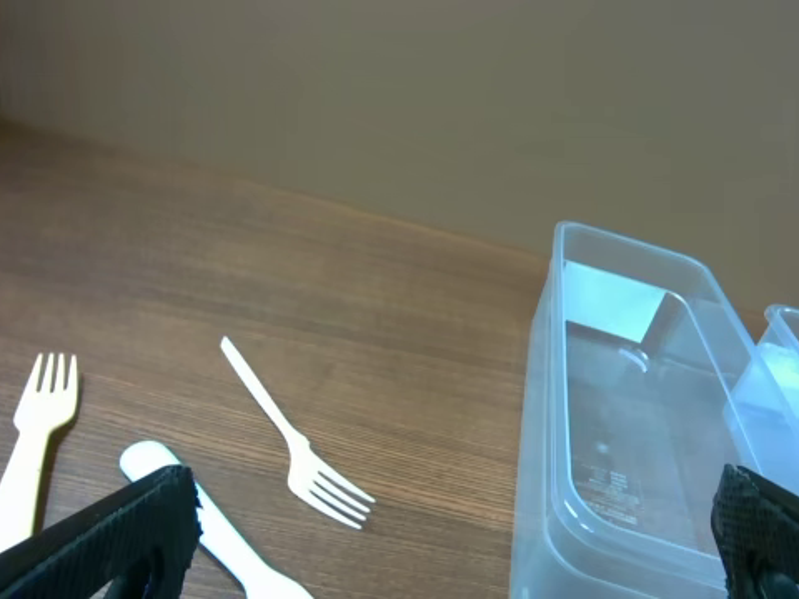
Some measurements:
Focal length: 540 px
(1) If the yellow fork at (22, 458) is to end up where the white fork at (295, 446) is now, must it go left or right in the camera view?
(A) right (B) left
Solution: (A) right
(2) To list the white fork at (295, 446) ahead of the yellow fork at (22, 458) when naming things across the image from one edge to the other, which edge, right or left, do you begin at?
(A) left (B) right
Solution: (B) right
